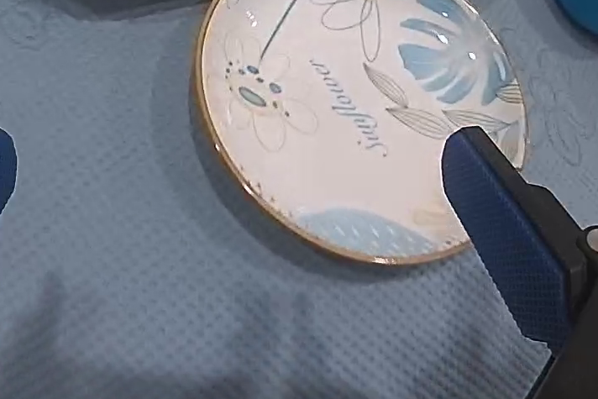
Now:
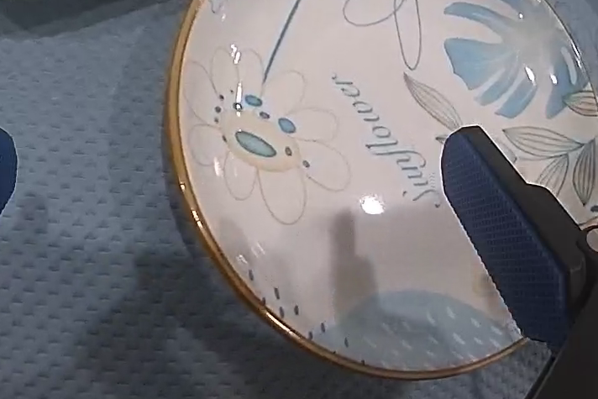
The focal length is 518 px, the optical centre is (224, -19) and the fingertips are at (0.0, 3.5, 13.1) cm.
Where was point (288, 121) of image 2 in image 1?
[276, 85]
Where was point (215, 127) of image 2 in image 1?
[225, 82]
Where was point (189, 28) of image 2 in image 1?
[210, 17]
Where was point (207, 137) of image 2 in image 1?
[220, 88]
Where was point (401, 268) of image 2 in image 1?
[356, 191]
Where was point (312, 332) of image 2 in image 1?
[287, 215]
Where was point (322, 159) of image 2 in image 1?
[298, 112]
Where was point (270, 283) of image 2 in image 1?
[255, 180]
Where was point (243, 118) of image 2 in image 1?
[244, 79]
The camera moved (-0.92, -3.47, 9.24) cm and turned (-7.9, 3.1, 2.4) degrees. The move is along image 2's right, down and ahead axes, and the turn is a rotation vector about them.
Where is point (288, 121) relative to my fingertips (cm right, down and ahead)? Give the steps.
In image 1: (276, 85)
Lens distortion: small
Corrected for the turn = (276, 85) rotated by (7.9, -3.1, -2.4) degrees = (250, 10)
Shift in y = 10 - 121 = -111 px
Pixels from centre = 10 - (-19) = 29 px
Depth = (focal length * move down - pixels from centre * move ahead) / shift = (518 * (-3.47) - 29 * 9.24) / (-111) = (-1797.46 - 267.96) / (-111) = -2065.42 / (-111) = 18.6 cm
Right of the camera ≈ 2.4 cm
Down from the camera ≈ 5.2 cm
Offset = (right, down, depth) - fingertips = (2.4, 5.2, 18.6) - (0.0, 3.5, 13.1) = (2.4, 1.7, 5.5) cm
Would closing now pinch that exact spot? no
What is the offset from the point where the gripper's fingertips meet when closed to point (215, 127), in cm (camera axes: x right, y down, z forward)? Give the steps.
In image 1: (225, 82)
Lens distortion: small
Corrected for the turn = (225, 82) rotated by (7.9, -3.1, -2.4) degrees = (200, 10)
Shift in y = 10 - 127 = -117 px
Pixels from centre = 10 - (-19) = 29 px
Depth = (focal length * move down - pixels from centre * move ahead) / shift = (518 * (-3.47) - 29 * 9.24) / (-117) = (-1797.46 - 267.96) / (-117) = -2065.42 / (-117) = 17.7 cm
Right of the camera = (x - centre x) * depth / focal length = (215 - 224) * 17.7 / 518 = -0.3 cm
Down from the camera = (y - centre y) * depth / focal length = (127 - (-19)) * 17.7 / 518 = 5.0 cm
Offset = (right, down, depth) - fingertips = (-0.3, 5.0, 17.7) - (0.0, 3.5, 13.1) = (-0.3, 1.5, 4.6) cm
Would closing now pinch that exact spot? no
